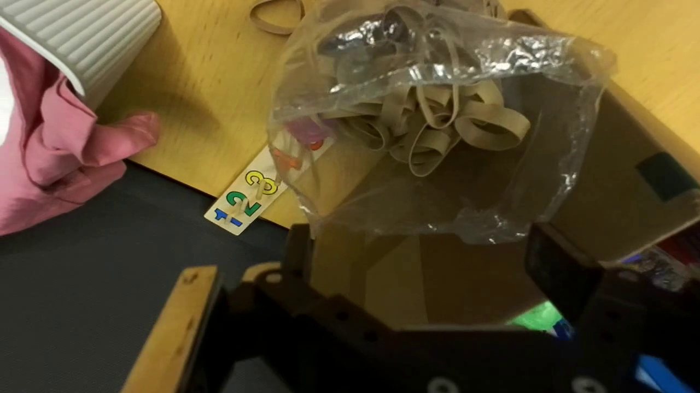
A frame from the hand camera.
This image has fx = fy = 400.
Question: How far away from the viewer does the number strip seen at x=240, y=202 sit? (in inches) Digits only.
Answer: 19.7

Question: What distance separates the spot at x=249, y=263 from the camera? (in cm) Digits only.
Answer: 52.6

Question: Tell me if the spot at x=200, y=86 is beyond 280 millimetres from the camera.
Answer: yes

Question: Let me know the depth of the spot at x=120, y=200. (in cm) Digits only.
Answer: 47.6

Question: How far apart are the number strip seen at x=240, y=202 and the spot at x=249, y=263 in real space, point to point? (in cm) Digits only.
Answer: 8.4

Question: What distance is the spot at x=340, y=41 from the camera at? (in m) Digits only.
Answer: 0.161

